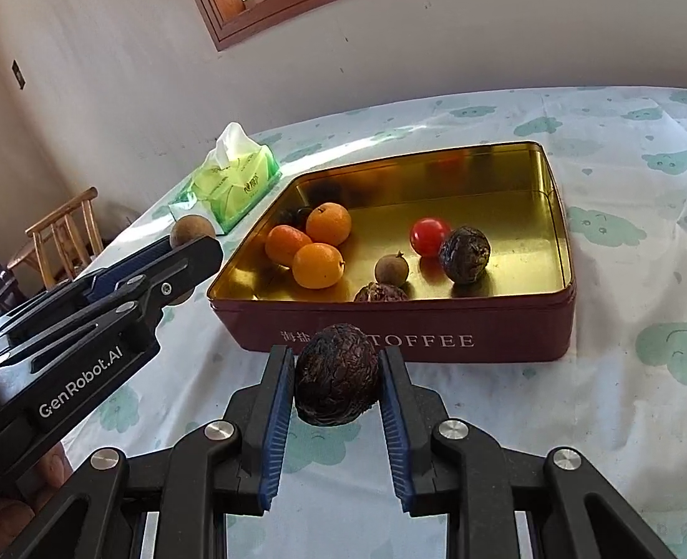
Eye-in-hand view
the small brown fruit at <391, 270> distance to camera:
26.3 centimeters
camera-to-red tomato at <430, 236> distance:
27.2 centimeters
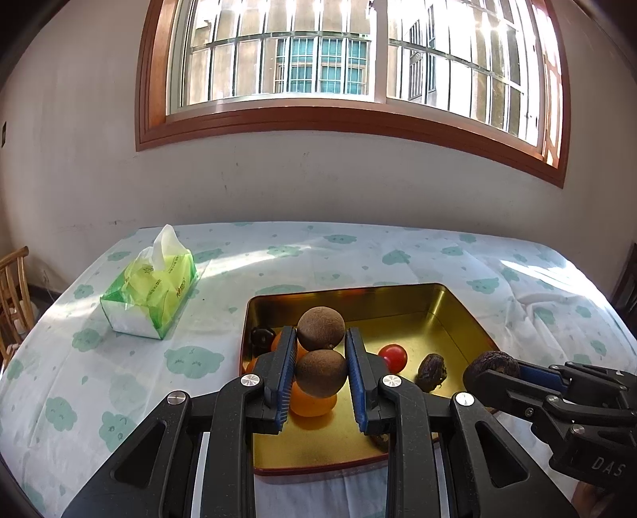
the tablecloth at <398, 255> distance to camera:
44.7 centimeters
camera-to-brown kiwi at <320, 373> distance:
10.2 centimeters
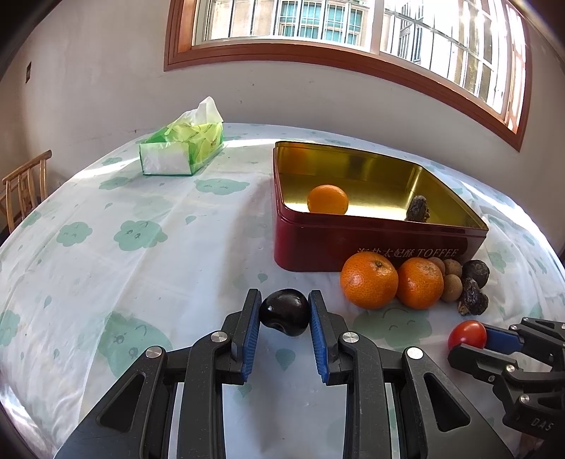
the dark plum at <284, 313> distance to camera:
10.7 centimeters
camera-to-dark wrinkled fruit at <417, 209> distance:
21.0 centimeters
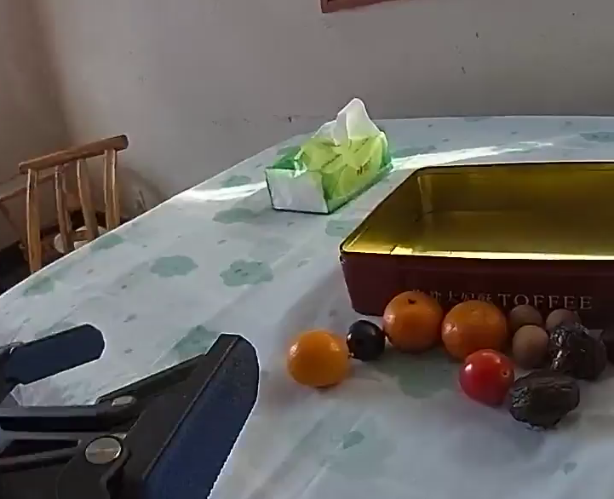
the wooden chair at <73, 183> distance to camera:
141.5 centimeters
camera-to-spot at pixel <314, 5> distance:
110.5 centimeters
